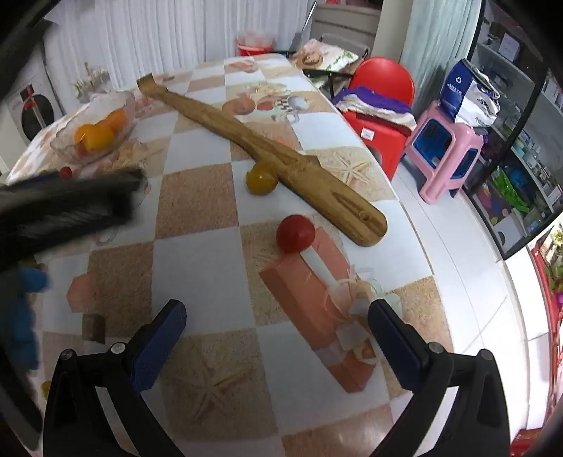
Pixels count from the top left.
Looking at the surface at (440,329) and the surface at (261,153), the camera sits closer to the surface at (440,329).
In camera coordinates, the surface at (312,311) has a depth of 4.5 inches.
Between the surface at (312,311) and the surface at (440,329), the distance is 3.6 inches.
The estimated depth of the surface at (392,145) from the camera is 28.6 inches.
